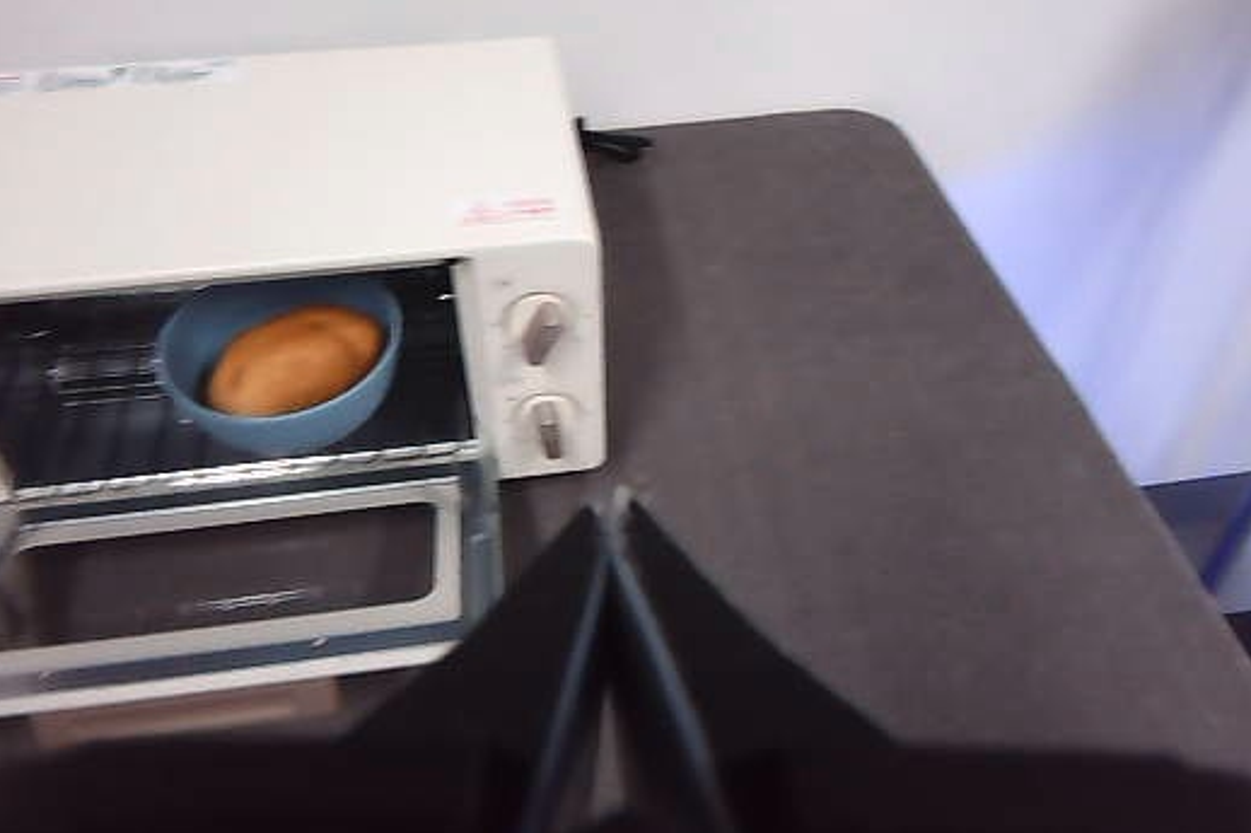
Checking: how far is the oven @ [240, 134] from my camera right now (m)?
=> Maybe 0.59 meters.
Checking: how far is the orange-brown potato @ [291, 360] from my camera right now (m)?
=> Maybe 0.57 meters.
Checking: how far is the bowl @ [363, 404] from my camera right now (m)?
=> Maybe 0.59 meters.
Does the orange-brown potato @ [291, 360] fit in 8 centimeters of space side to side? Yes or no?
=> yes
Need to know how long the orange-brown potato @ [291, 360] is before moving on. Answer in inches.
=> Around 4 inches, longest side.
